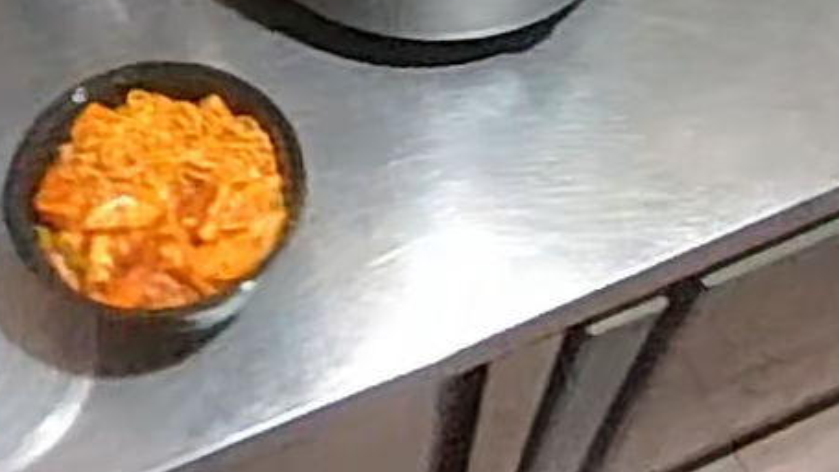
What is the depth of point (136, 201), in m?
0.765
